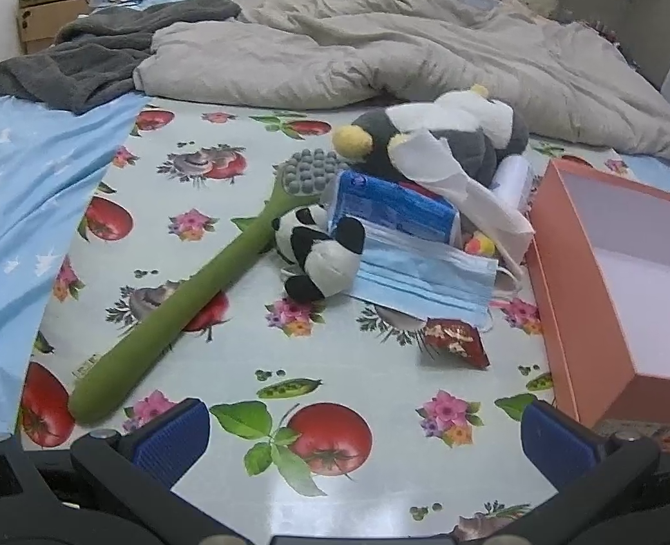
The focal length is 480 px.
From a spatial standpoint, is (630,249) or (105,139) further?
(105,139)

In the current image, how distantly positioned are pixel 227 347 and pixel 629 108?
1.006m

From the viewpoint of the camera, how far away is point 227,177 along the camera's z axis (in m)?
0.628

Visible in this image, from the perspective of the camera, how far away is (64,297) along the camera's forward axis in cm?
40.5

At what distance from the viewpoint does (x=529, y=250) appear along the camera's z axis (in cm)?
56.6

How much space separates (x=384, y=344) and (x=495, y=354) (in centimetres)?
11.3

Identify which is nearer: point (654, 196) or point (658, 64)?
point (654, 196)

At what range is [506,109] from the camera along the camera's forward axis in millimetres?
672

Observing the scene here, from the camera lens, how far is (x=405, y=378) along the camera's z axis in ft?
1.404

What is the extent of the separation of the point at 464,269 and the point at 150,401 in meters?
0.335

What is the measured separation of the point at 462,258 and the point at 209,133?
42.6 centimetres

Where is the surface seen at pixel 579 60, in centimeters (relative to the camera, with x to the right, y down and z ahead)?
(65.7, -59.1, 110.5)

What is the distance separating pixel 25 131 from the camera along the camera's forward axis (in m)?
0.680

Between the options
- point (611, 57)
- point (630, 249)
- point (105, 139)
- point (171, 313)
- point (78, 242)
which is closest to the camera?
point (171, 313)

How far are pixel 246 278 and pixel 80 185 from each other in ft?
0.932

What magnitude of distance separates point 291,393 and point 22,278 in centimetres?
33.1

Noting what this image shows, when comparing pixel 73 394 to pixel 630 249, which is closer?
pixel 73 394

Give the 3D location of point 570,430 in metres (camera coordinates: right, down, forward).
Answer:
(0.057, 0.038, 0.103)

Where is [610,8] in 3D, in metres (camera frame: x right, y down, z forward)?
(1.312, -1.315, 1.807)

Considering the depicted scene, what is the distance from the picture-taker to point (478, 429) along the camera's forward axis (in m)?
0.389

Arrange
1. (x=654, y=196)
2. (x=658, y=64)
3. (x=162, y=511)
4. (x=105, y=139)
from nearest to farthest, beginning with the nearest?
(x=162, y=511), (x=654, y=196), (x=105, y=139), (x=658, y=64)

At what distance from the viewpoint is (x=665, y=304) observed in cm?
54.1

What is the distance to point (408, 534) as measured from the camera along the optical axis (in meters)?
0.315
